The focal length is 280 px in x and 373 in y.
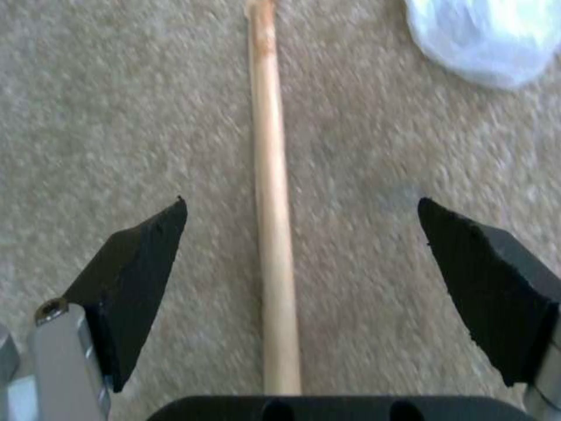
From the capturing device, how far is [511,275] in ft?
0.26

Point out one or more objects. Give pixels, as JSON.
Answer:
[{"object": "stick", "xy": [272, 234]}]

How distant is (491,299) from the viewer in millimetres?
85

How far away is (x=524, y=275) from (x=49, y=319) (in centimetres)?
12.0

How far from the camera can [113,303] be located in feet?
0.23

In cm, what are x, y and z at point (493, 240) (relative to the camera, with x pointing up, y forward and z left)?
(-0.8, 8.8, -6.7)

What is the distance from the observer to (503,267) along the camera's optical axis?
0.08m

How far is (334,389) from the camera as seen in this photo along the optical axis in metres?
0.14

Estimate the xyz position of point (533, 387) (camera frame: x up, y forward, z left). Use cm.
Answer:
(-3.6, 7.4, -6.7)

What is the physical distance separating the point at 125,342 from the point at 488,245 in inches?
4.32

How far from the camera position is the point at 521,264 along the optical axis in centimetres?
8.0

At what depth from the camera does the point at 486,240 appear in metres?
0.09

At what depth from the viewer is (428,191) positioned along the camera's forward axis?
0.494 ft
